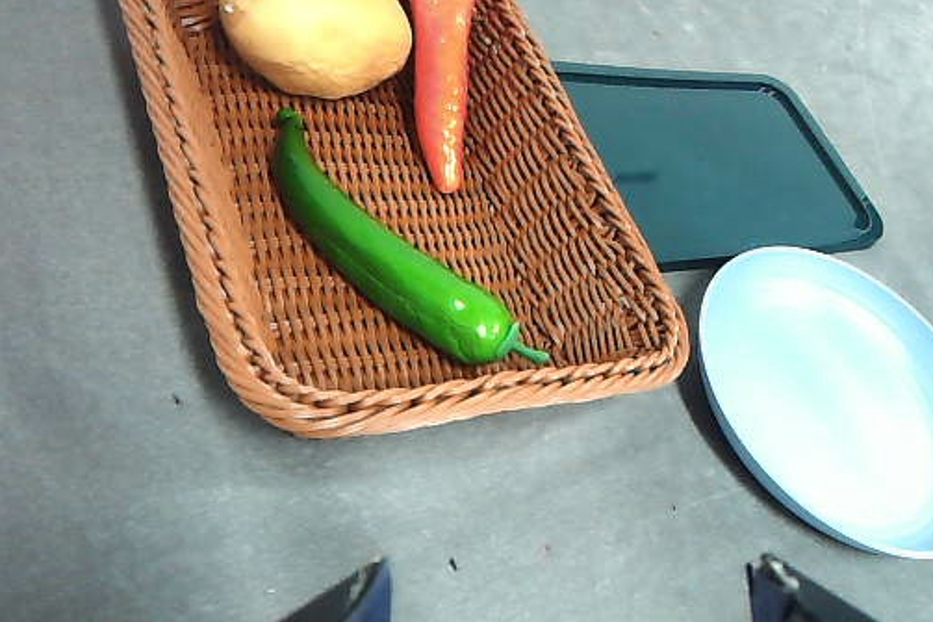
Operator: Seen from the wrist camera, if the pepper @ (388,262) were carried over to a box held by the gripper, which way would the pepper @ (388,262) move, left or right?
[A] left [B] right
Robot: B
Operator: Panning which way, left or right, would be sensible if you want the wicker basket @ (227,323) centred in the shot?
[A] right [B] left
Robot: B
Operator: Turned upside down, would this picture show the pepper @ (388,262) on the gripper's left?
[A] yes [B] no
Robot: B
